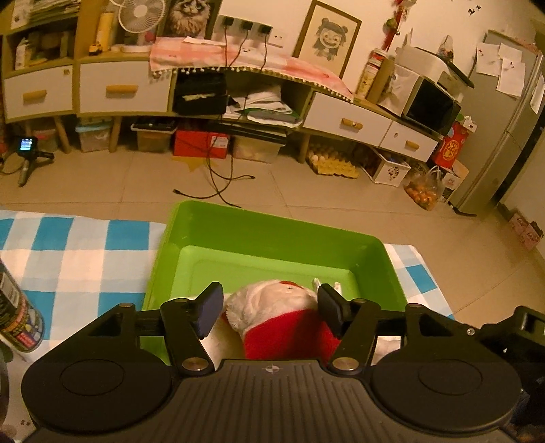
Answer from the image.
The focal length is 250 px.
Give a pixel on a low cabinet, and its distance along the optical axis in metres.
[116, 89], 0.684 m
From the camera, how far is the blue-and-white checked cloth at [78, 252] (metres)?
0.234
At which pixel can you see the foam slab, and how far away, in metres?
foam slab not found
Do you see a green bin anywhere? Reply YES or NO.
YES
